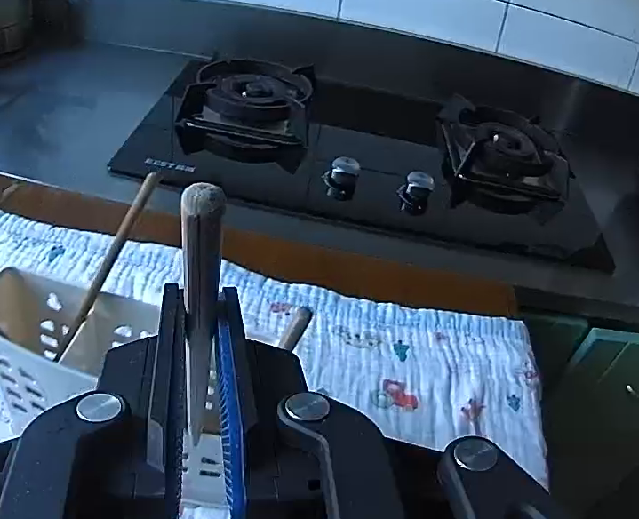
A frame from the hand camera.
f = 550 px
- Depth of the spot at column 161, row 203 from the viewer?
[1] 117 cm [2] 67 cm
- [2]
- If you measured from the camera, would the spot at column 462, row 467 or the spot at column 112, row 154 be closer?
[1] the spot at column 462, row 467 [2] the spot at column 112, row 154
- [1]
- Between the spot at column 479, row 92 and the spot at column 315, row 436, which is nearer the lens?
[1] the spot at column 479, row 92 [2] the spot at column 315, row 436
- [2]
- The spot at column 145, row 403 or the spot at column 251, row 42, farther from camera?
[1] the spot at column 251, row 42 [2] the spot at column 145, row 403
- [1]
